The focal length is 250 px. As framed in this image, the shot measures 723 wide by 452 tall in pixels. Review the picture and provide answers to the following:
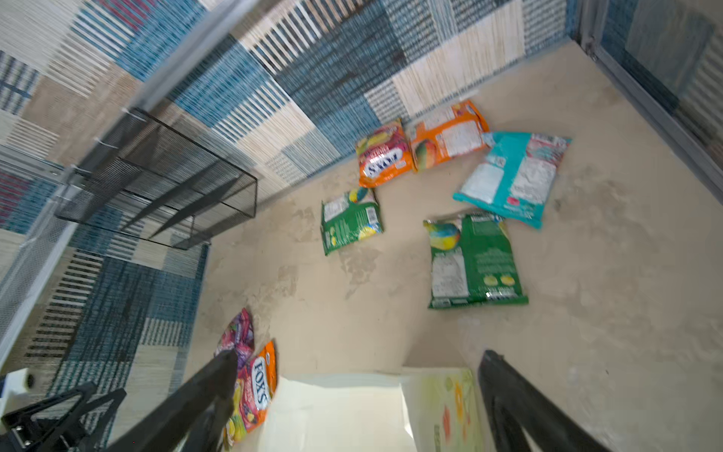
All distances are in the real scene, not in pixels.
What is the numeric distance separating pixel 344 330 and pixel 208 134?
1.826 ft

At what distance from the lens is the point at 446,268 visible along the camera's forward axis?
41.1cm

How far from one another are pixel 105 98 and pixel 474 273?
2.590 ft

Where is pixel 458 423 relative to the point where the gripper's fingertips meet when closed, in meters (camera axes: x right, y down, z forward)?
(0.107, 0.146, 0.171)

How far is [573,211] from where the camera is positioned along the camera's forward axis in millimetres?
377

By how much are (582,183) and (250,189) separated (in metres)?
0.748

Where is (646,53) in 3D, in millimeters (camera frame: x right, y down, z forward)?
(452, -248, 397)

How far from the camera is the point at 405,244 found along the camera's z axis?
50.4 centimetres

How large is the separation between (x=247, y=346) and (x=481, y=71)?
792 millimetres

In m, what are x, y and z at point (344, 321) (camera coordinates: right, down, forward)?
(-0.026, 0.186, 0.511)

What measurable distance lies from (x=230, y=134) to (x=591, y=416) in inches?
31.92

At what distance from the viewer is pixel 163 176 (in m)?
0.714

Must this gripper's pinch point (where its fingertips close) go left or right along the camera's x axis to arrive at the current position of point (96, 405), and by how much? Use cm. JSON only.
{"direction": "left", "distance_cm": 41.1}

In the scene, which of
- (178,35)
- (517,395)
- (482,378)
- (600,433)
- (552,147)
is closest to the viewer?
(517,395)

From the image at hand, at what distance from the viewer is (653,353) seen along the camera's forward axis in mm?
289

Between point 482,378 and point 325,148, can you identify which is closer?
point 482,378

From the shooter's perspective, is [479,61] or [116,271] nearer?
[479,61]

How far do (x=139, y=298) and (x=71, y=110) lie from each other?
1.608 ft

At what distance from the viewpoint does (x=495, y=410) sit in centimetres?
8.5

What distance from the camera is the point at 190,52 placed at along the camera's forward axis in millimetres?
437

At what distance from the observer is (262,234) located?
0.775 metres

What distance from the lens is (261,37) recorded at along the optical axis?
1.559 ft

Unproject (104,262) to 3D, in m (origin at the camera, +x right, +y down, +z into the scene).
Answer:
(-0.717, 0.104, 0.719)

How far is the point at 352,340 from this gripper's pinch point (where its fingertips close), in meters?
0.425

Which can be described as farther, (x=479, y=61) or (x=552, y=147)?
(x=479, y=61)

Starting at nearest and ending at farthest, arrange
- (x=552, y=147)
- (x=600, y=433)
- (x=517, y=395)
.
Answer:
(x=517, y=395), (x=600, y=433), (x=552, y=147)

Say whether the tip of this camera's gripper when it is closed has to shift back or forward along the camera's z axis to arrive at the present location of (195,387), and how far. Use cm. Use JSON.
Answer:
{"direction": "back", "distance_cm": 2.0}
